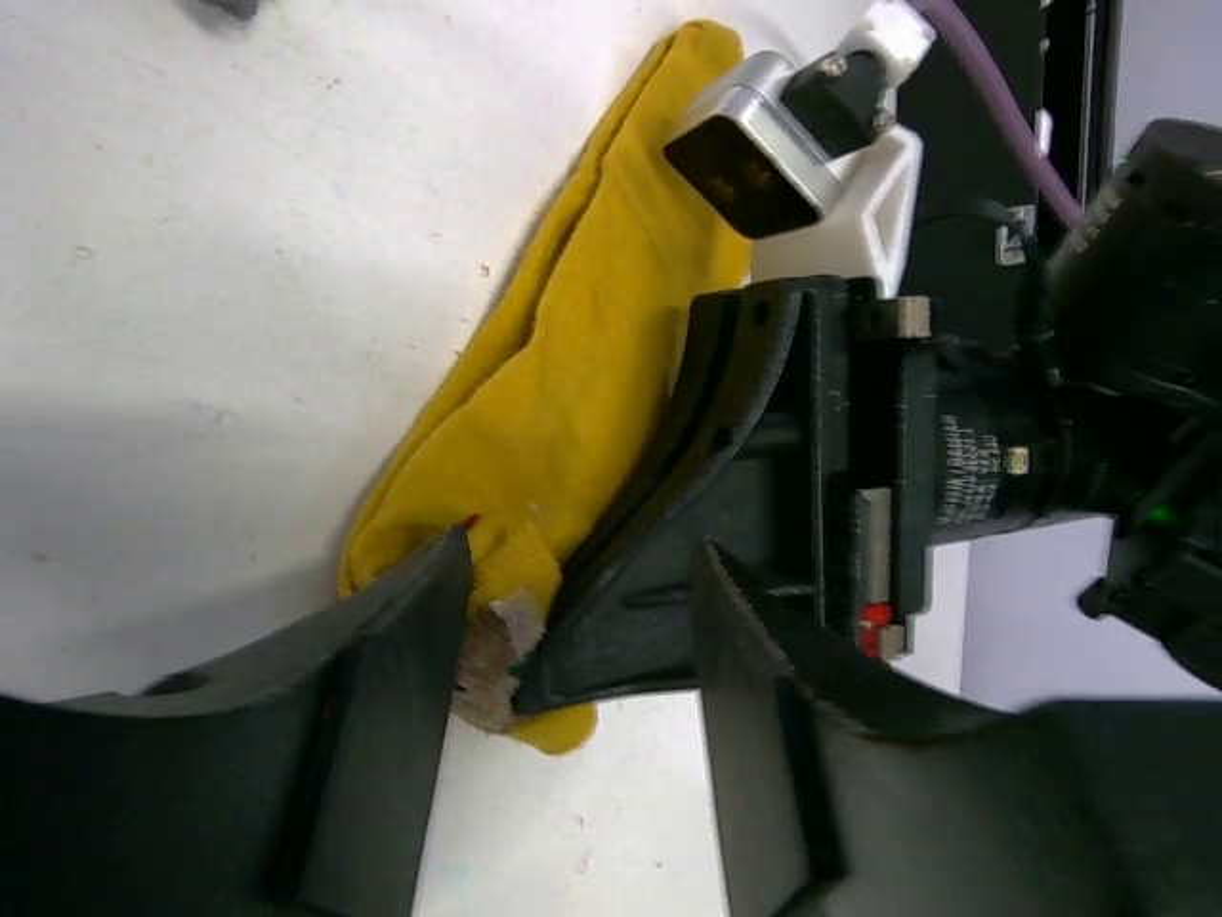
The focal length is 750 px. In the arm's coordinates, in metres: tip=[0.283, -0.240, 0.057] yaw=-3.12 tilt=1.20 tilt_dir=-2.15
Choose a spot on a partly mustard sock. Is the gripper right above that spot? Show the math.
Partly mustard sock: pixel (520, 453)
Going straight down, the gripper lands at: (422, 536)
Error right in the picture ≈ 0.020 m
Error up in the picture ≈ 0.021 m
Picture right, in the arm's axes = (cos(yaw), sin(yaw)) = (cos(-3.12), sin(-3.12)) = (-1.000, -0.022)
Picture up, in the arm's axes = (-sin(yaw), cos(yaw)) = (0.022, -1.000)
Move = error right · picture right + error up · picture up = 0.020 · (-1.000, -0.022) + 0.021 · (0.022, -1.000) = (-0.020, -0.021) m
Goal = tip + move = (0.283, -0.240) + (-0.020, -0.021) = (0.263, -0.261) m
Length of the move = √((-0.020)² + (-0.021)²) = 0.029 m
Lined up (within 0.02 m)? 0.029 ≥ 0.02, so no
